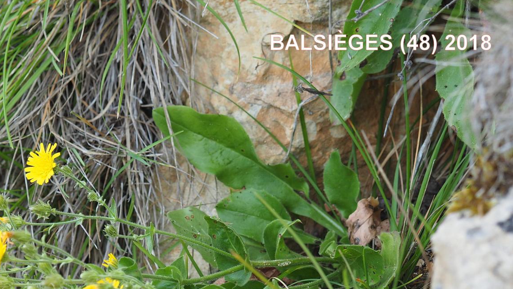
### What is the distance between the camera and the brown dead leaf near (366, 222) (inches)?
23.2 in

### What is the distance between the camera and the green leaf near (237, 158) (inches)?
24.2 in

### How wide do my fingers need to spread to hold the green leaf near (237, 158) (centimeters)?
3.6 cm

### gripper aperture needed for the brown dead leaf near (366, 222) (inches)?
1.2 in

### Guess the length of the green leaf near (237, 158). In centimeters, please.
16.1 cm

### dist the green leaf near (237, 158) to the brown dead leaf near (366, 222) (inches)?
4.0 in

